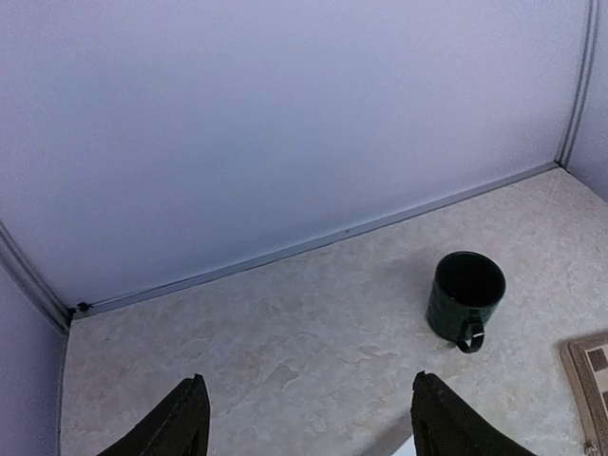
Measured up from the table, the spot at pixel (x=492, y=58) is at 27 cm.
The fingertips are 28 cm off the table.
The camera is 38 cm above the table.
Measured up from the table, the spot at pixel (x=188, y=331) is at 0 cm.
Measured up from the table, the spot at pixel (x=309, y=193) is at 9 cm.
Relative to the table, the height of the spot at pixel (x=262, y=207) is 9 cm.
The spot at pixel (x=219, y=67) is 30 cm above the table.
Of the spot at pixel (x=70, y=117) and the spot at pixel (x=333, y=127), the spot at pixel (x=333, y=127) is lower.
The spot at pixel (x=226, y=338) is 0 cm above the table.
